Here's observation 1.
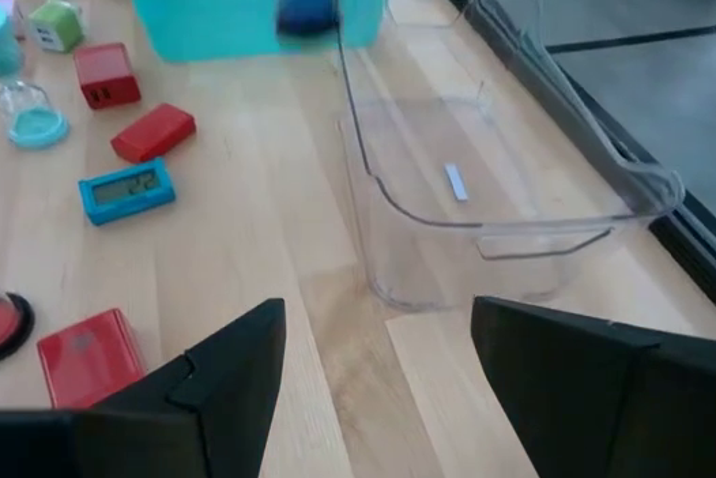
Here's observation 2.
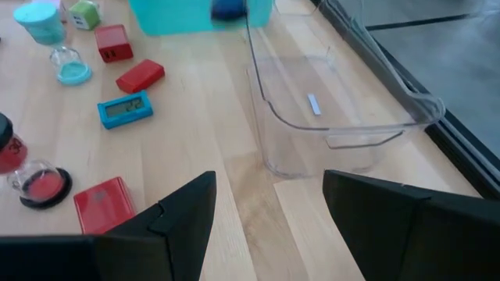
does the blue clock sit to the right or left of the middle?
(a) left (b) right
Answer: a
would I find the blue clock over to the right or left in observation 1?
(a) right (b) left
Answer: b
